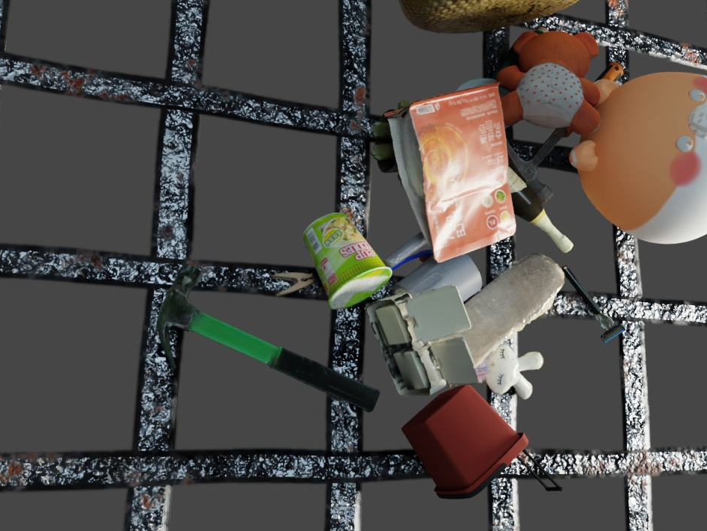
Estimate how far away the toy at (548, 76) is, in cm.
104.0
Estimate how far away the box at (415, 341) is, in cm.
92.2
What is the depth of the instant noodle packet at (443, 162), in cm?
96.7
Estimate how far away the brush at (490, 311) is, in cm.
102.6
